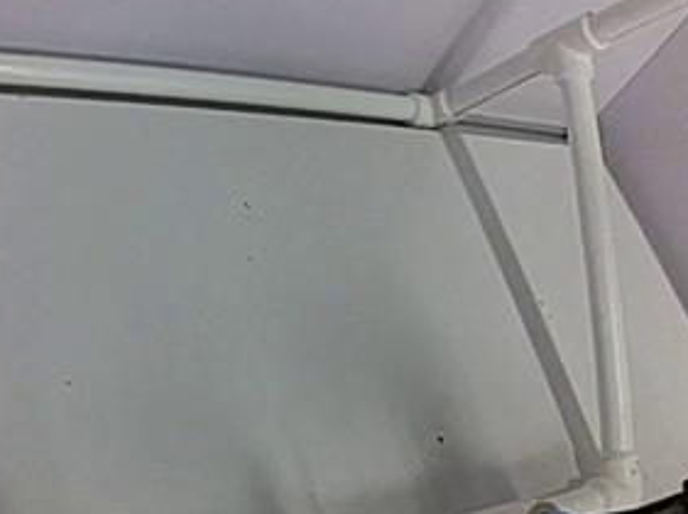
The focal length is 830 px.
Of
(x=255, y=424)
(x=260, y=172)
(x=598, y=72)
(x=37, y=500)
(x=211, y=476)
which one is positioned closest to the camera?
(x=37, y=500)

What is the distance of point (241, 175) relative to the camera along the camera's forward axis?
64.4 centimetres

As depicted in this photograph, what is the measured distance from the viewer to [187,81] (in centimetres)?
66.5

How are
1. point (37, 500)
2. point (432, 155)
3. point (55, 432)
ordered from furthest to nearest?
point (432, 155), point (55, 432), point (37, 500)

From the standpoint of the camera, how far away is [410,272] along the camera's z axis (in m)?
0.665

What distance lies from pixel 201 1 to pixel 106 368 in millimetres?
305

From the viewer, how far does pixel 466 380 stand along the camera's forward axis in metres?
0.626

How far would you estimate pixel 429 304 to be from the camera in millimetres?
655

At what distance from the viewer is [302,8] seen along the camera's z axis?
67.2cm

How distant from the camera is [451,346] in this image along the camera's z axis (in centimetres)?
64.0

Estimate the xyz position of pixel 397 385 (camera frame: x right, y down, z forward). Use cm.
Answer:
(3.9, 9.2, 59.3)

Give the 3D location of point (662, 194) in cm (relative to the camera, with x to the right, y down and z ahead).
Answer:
(35.5, -6.8, 88.4)

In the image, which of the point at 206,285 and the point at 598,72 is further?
the point at 598,72

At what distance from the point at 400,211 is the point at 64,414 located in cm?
34.7

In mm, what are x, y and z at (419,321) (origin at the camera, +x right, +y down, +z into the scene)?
(58, 50, 638)

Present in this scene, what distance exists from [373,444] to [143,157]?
267 millimetres

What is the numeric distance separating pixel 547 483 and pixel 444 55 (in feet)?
1.333

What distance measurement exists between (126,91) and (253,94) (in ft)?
0.371

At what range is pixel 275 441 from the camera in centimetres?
52.1

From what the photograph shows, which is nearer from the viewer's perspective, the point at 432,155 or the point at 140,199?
the point at 140,199

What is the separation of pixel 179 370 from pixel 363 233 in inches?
8.30

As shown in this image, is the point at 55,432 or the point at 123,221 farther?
the point at 123,221

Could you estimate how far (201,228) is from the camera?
0.593 meters
